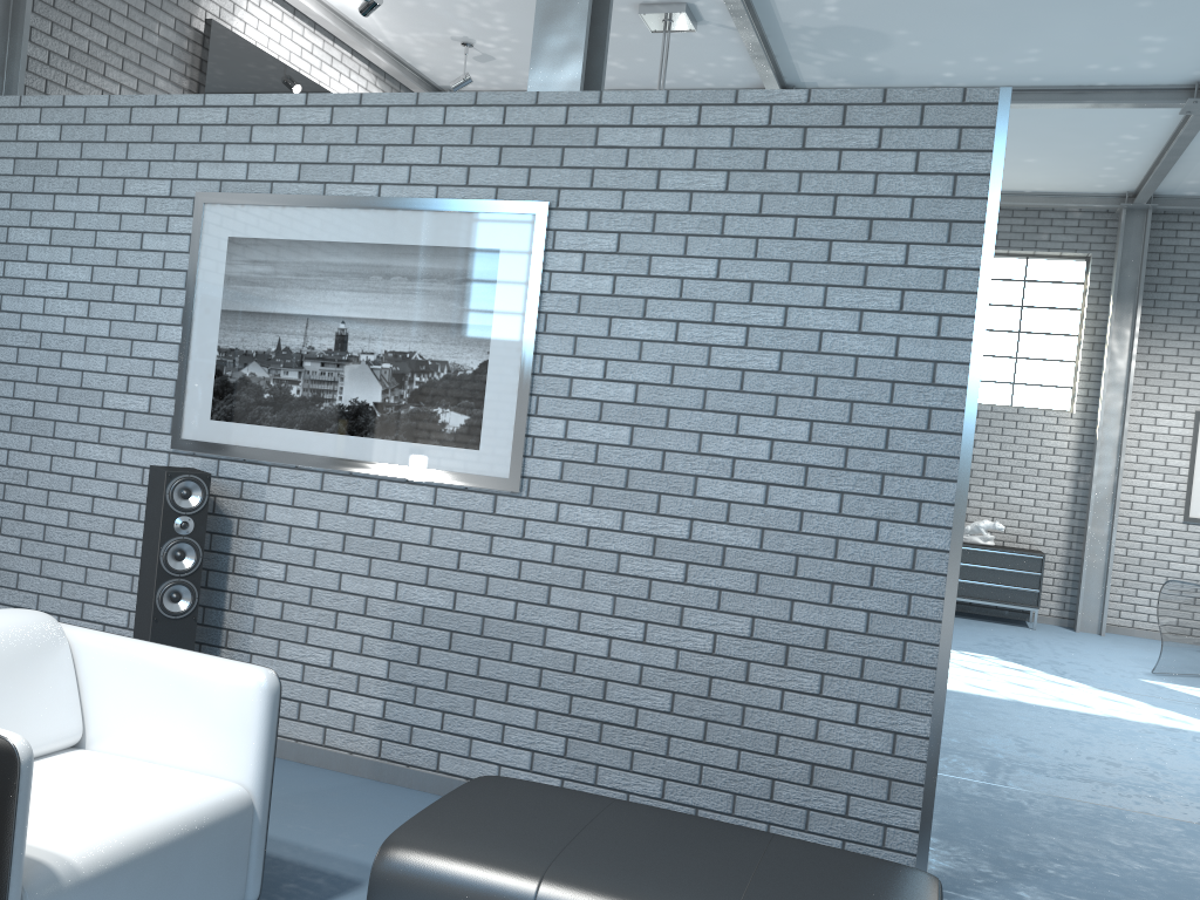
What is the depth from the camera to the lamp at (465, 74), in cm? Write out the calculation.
Edge pixels: (469, 40), (457, 91)
Actual size parallel to the image plane ~ 37.4 cm
Apparent size = sqrt((469 - 457)**2 + (91 - 40)**2) = 52 px
Focal length ~ 1040 px
Distance = focal length * actual size / apparent size = 1040 * 37.4 / 52 = 748.0 cm
